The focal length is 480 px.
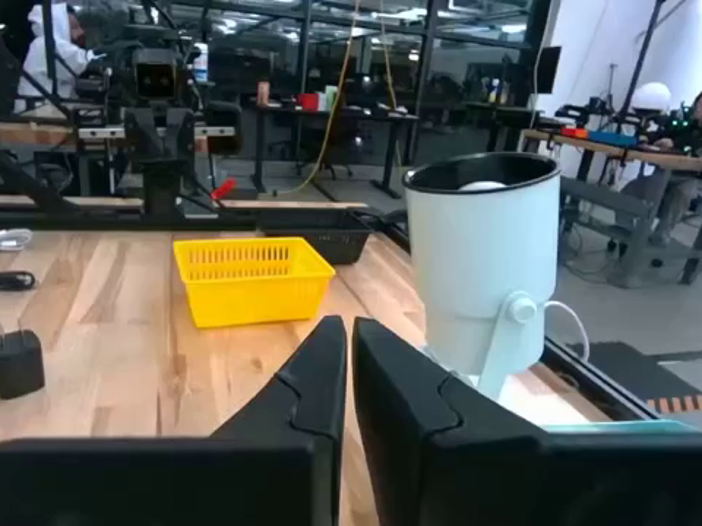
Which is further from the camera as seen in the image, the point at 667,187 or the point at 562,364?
the point at 667,187

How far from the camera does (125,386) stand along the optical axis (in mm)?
363

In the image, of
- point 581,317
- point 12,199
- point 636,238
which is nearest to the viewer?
point 12,199

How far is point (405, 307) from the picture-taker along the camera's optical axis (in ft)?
1.844

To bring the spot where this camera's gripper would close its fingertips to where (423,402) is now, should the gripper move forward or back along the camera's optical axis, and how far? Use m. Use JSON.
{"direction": "back", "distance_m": 0.042}

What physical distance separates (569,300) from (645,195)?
0.836 m

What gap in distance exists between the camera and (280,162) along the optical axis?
434.0 centimetres

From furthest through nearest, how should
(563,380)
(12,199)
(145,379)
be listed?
(12,199)
(563,380)
(145,379)

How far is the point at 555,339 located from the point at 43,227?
0.677 meters

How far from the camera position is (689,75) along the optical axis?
419.2 cm

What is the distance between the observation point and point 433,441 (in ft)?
0.195

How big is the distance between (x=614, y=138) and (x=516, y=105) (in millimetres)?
1030

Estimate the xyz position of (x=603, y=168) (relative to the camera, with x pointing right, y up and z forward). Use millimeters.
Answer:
(1785, 671, 3523)

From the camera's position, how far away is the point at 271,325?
48.3cm

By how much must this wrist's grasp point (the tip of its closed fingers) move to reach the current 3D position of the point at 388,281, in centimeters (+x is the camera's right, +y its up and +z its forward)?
(4.6, -0.6, 52.2)

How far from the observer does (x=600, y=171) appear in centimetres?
376.2

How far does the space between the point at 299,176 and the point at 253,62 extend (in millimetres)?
1061

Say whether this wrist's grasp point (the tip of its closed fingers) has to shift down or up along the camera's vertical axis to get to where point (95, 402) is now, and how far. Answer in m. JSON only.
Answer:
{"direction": "down", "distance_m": 0.087}

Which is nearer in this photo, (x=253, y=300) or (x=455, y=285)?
(x=455, y=285)

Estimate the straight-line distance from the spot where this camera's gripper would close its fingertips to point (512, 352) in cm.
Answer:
26.7

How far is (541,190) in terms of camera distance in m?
0.310

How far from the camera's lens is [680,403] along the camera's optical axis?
6.472ft

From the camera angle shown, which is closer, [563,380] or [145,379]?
[145,379]

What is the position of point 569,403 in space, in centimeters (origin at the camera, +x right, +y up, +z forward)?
(18.7, -12.1, 42.5)

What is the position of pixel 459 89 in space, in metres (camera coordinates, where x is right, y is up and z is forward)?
(1.010, 1.623, 4.537)

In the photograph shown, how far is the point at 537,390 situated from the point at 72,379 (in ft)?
1.295

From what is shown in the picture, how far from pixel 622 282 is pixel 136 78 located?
3.264m
